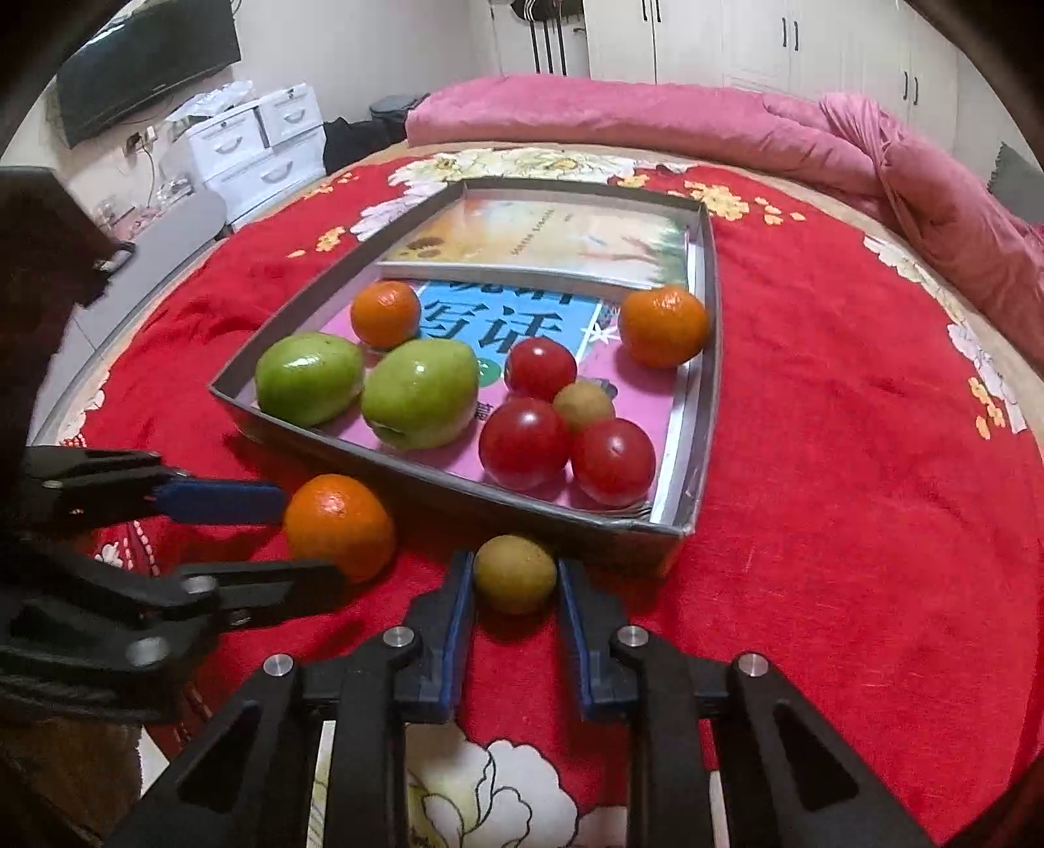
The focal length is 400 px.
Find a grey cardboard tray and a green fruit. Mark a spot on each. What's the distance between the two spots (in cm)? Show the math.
Grey cardboard tray: at (625, 540), depth ≈ 10.7 cm
Green fruit: at (422, 393), depth ≈ 13.6 cm
Gap across the image ≈ 7.8 cm
Depth gap = 13.6 - 10.7 = 2.9 cm
Total distance = √(gap across the image² + depth gap²) = √(7.8² + 2.9²) = 8.3 cm
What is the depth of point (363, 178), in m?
0.441
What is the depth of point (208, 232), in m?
0.817
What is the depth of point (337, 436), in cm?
16.9
